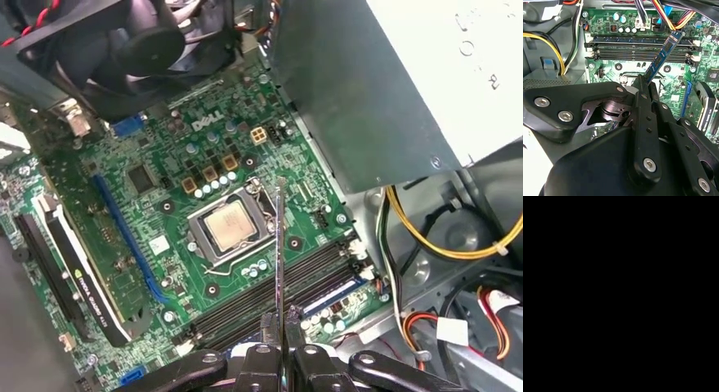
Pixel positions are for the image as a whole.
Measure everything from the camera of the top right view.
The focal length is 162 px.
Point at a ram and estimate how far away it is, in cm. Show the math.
Pixel: (663, 55)
Endpoints: (646, 78), (678, 31)
Span in pixels = √((678 - 646)² + (78 - 31)²) = 57 px
Physical span ≈ 5.3 cm
Depth = focal length · physical span / span in pixels = 162 · 5.3 / 57 = 15.1 cm
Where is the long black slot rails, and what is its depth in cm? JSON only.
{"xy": [641, 52], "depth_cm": 23.4}
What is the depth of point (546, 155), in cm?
6.5
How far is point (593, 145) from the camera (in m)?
0.070
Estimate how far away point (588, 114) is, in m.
0.100
